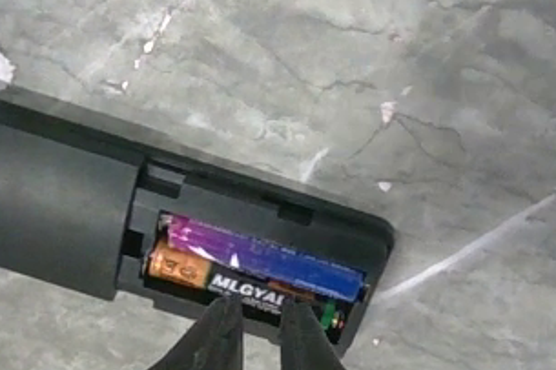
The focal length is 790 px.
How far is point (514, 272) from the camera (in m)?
0.176
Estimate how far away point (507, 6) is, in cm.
14.4
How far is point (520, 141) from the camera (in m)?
0.158
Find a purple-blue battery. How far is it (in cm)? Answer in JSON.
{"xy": [256, 256], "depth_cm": 16.9}
